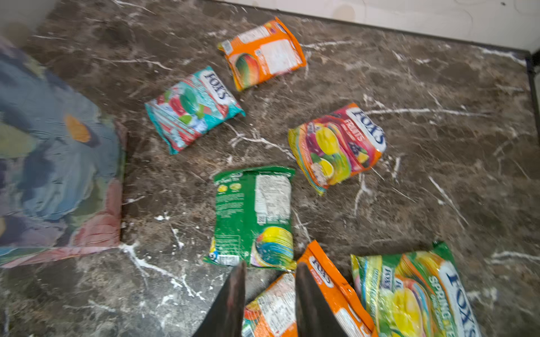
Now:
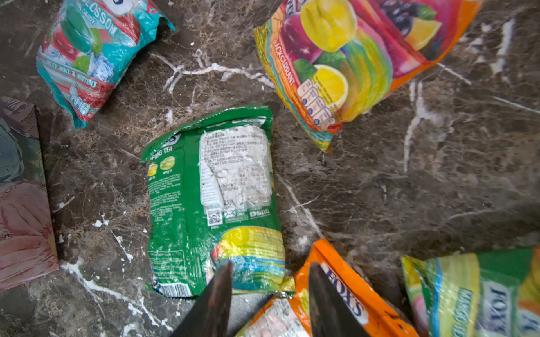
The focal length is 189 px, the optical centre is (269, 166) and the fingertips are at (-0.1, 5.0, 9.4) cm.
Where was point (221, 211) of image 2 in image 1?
[265, 217]
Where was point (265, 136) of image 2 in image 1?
[289, 183]
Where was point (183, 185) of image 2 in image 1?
[245, 199]
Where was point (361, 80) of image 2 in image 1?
[339, 169]
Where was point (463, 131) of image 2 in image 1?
[380, 200]
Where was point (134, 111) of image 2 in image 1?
[206, 151]
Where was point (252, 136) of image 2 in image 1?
[284, 182]
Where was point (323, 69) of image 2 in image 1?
[324, 160]
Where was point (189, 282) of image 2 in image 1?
[240, 255]
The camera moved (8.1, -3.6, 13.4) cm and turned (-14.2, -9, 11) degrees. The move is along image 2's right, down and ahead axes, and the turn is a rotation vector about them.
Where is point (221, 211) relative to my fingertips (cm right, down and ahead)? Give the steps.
Match in image 1: (265, 217)
Lens distortion: small
Without the rotation = (265, 217) rotated by (14.2, 9, -11) degrees = (300, 166)
Disparity in x = 300 - 221 = 79 px
Pixels from centre = 300 - 269 = 31 px
Depth = (focal length * move right - pixels from centre * move ahead) / disparity = (189 * 8.1 - 31 * 13.4) / 79 = (1530.9 - 415.4) / 79 = 1115.5 / 79 = 14.1 cm
Right of the camera: about -3.6 cm
Down from the camera: about 3.2 cm
Offset = (right, down, depth) - fingertips = (-3.6, 3.2, 14.1) - (-0.1, 5.0, 9.4) = (-3.5, -1.8, 4.7) cm
Between the fingers? no
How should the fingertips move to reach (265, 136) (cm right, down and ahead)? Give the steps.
Match in image 1: (289, 183)
Lens distortion: small
Without the rotation = (289, 183) rotated by (14.2, 9, -11) degrees = (319, 129)
Disparity in x = 319 - 265 = 54 px
Pixels from centre = 319 - 269 = 50 px
Depth = (focal length * move right - pixels from centre * move ahead) / disparity = (189 * 8.1 - 50 * 13.4) / 54 = (1530.9 - 670) / 54 = 860.9 / 54 = 15.9 cm
Right of the camera = (x - centre x) * depth / focal length = (265 - 269) * 15.9 / 189 = -0.3 cm
Down from the camera = (y - centre y) * depth / focal length = (136 - 166) * 15.9 / 189 = -2.5 cm
Offset = (right, down, depth) - fingertips = (-0.3, -2.5, 15.9) - (-0.1, 5.0, 9.4) = (-0.2, -7.5, 6.5) cm
Between the fingers? no
